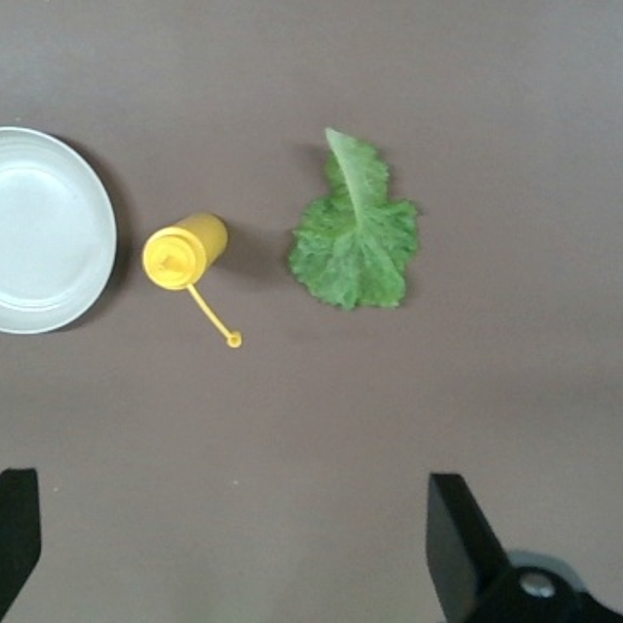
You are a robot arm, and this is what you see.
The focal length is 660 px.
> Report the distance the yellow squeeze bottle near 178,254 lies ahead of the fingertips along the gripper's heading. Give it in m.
Roughly 0.329 meters ahead of the tips.
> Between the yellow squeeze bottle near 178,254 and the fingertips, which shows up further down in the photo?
The fingertips are further down in the photo.
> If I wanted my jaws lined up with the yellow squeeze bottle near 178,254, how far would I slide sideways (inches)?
Roughly 2.5 inches left.
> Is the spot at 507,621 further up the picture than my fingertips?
No.
